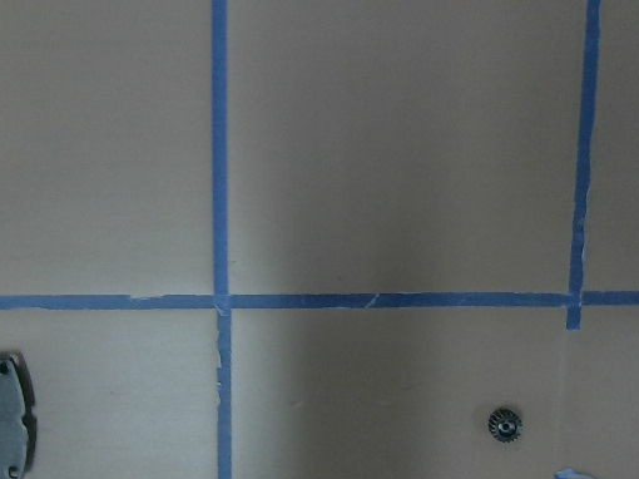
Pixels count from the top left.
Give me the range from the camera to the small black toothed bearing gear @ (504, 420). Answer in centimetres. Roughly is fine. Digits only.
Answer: 41
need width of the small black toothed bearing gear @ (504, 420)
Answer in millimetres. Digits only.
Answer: 23
